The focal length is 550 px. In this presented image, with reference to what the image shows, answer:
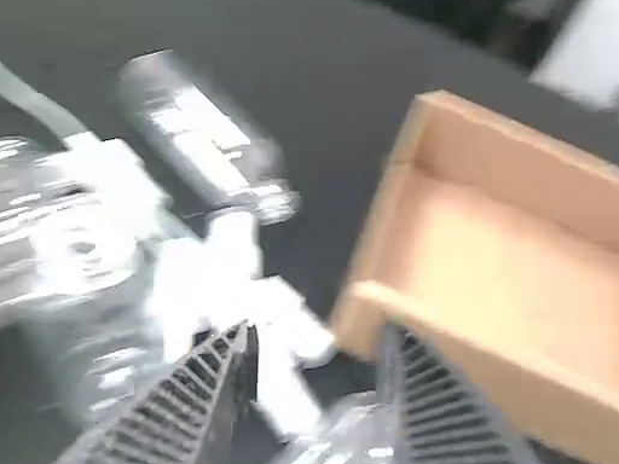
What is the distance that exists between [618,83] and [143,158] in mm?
1623

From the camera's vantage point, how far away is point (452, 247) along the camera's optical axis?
29.5cm

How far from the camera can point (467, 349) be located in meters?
0.214

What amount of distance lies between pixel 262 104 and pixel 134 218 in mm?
109

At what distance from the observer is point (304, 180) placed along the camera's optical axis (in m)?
0.298

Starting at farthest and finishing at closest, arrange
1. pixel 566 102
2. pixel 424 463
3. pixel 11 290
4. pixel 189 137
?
pixel 566 102, pixel 189 137, pixel 11 290, pixel 424 463

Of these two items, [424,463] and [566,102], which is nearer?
[424,463]

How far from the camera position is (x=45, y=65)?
304 millimetres

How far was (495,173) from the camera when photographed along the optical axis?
312mm

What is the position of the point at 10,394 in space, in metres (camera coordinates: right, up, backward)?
(-0.115, -0.063, -0.210)

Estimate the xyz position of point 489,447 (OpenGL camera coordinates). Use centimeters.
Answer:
(2.9, -3.5, -8.9)

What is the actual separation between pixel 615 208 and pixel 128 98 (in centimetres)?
27.3

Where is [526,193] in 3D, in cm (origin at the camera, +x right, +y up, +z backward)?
(12.4, 2.2, -31.6)

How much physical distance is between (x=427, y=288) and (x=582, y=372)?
0.272 feet

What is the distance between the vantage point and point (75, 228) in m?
0.239

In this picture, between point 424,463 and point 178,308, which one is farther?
point 178,308

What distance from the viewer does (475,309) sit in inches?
10.81

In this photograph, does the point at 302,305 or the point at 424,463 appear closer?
the point at 424,463

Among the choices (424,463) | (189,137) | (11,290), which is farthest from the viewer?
(189,137)

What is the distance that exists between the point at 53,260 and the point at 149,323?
4.8 cm

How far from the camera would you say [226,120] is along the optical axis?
0.960 ft

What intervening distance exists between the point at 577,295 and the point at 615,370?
4.1 centimetres

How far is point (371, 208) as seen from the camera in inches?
11.69
